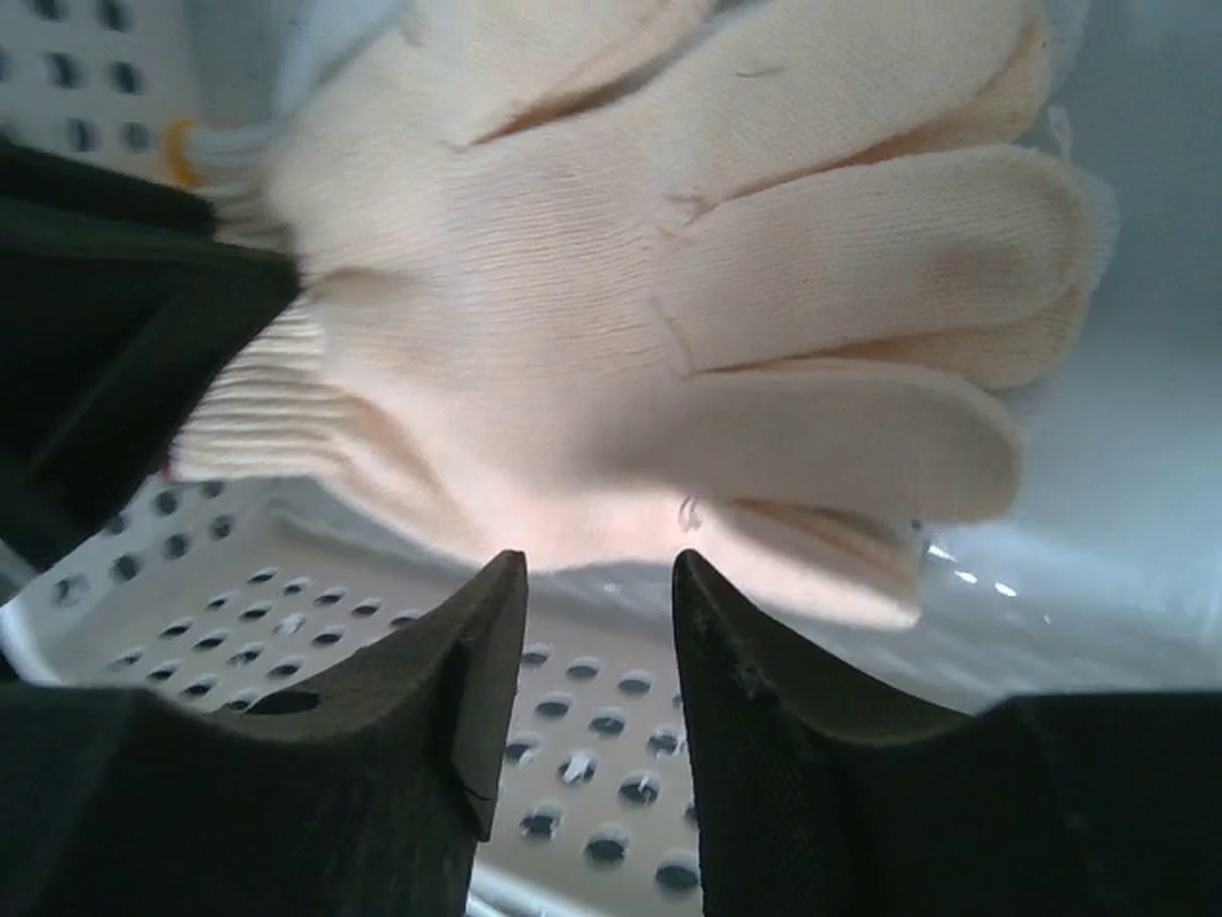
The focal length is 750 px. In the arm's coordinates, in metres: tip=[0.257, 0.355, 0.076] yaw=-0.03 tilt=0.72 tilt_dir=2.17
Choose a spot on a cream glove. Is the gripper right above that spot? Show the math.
Cream glove: pixel (659, 272)
Spot straight below the gripper: (642, 531)
Gap right in the picture ≈ 0.006 m
Gap up in the picture ≈ 0.056 m
Picture right, in the arm's axes = (cos(yaw), sin(yaw)) = (cos(-0.03), sin(-0.03)) = (1.000, -0.030)
Picture up, in the arm's axes = (-sin(yaw), cos(yaw)) = (0.030, 1.000)
Move = gap right · picture right + gap up · picture up = 0.006 · (1.000, -0.030) + 0.056 · (0.030, 1.000) = (0.008, 0.056) m
Target = tip + move = (0.257, 0.355) + (0.008, 0.056) = (0.265, 0.411) m
Length of the move = √(0.008² + 0.056²) = 0.057 m
Lined up (within 0.02 m)? 0.057 ≥ 0.02, so no
